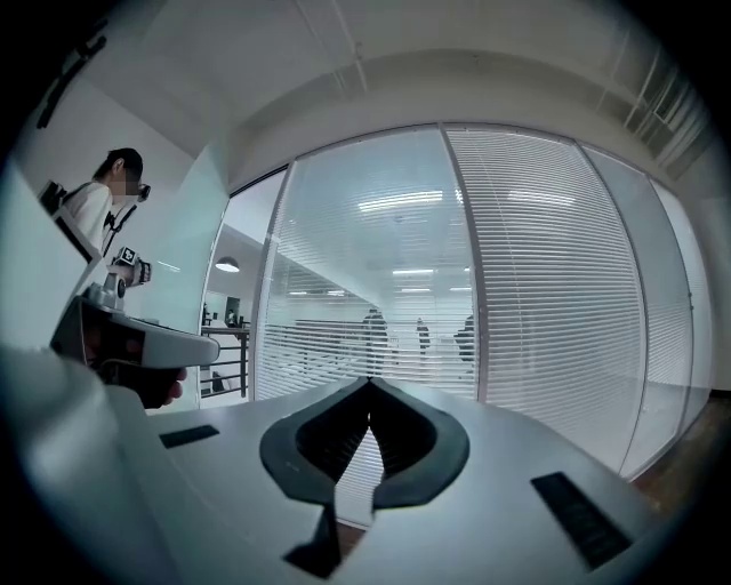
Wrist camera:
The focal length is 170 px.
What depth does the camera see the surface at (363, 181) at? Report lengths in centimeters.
Around 66.9 cm.
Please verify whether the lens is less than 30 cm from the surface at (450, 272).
nope
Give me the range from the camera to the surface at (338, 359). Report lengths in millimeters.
It's about 542 mm away.
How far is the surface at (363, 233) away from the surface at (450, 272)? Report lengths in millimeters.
Just about 330 mm.
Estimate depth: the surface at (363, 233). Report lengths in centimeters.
Depth: 61.4 cm.
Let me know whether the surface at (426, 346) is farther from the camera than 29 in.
nope
